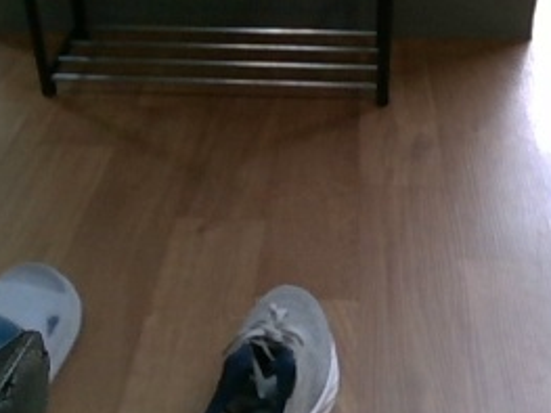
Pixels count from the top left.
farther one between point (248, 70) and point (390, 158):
point (248, 70)
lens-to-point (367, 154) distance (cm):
107.5
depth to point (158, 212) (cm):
97.3
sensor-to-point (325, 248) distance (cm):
91.3
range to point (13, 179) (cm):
103.3
